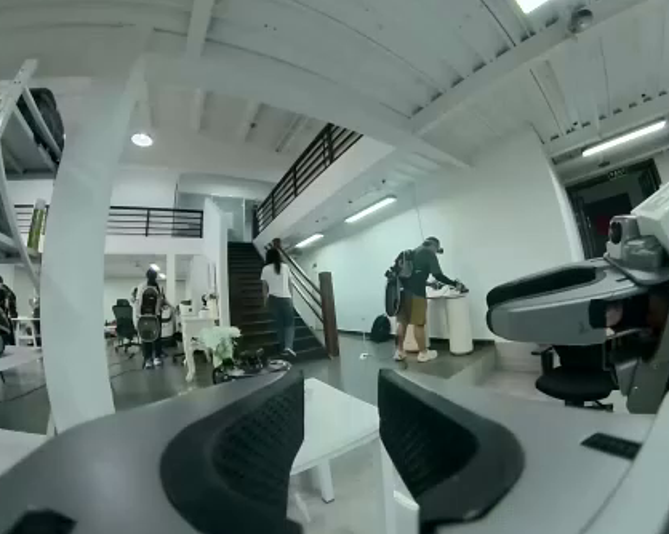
Q1. Who is nearer to the camera, the surface at x=404, y=125 or the surface at x=468, y=357?
A1. It's the surface at x=404, y=125.

Q2. How do the surface at x=447, y=270 and the surface at x=316, y=263 compare, which is closer to the camera?
A2. I'd say the surface at x=447, y=270.

Q3. Farther one, the table located at x=338, y=434 or the surface at x=372, y=199?
A3. I think the surface at x=372, y=199.

Q4. What is the Euclidean distance between the table located at x=338, y=434 and the surface at x=316, y=263?
A4. Roughly 5.44 m in a straight line.

Q5. Range to the surface at x=348, y=382?
A5. It's 2.44 m away.

